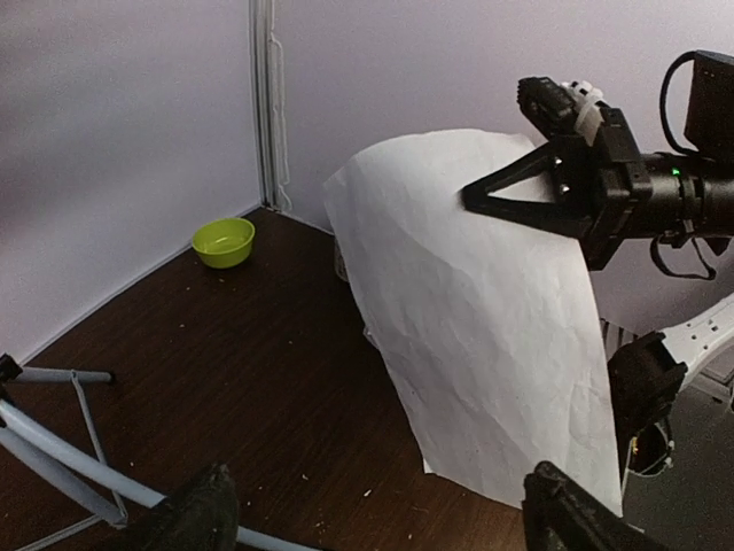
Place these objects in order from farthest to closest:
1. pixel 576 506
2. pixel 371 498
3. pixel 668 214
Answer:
pixel 371 498 > pixel 668 214 > pixel 576 506

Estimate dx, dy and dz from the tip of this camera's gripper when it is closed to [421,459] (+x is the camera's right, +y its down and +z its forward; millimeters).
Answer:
(48, 139, 307)

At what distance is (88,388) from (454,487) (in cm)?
48.9

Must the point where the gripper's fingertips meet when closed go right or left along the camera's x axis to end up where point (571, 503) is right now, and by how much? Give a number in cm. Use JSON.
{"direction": "right", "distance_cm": 4.2}

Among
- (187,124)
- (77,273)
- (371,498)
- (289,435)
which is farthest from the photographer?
(187,124)

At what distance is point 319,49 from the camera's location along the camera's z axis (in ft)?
1.98

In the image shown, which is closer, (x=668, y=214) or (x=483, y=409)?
(x=668, y=214)

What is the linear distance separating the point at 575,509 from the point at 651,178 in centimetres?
19.9

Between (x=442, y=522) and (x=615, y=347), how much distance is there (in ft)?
1.32

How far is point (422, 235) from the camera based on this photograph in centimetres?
24.3

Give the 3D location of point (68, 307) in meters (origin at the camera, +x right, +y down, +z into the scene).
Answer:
(-0.513, 0.033, 0.500)

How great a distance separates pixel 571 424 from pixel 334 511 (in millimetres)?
260

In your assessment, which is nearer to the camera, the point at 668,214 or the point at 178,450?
the point at 668,214

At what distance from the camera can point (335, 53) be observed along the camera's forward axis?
0.59 meters

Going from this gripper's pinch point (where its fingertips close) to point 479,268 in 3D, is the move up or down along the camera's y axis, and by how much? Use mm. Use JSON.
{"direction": "up", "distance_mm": 64}

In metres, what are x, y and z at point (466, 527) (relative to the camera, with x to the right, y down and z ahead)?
(0.091, 0.246, 0.337)

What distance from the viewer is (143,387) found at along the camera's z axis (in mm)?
436

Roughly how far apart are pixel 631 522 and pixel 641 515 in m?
0.02

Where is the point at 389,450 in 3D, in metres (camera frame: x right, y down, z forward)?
(0.014, 0.182, 0.406)

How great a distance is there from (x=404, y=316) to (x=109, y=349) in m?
0.47

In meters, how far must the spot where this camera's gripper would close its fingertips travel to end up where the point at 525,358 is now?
0.15

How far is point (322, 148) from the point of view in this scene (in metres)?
0.72

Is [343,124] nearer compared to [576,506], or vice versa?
[576,506]

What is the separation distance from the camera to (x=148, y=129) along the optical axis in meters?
0.53

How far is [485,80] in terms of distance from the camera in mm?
493

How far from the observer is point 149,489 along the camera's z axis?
201mm

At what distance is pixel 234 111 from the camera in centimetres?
67.4
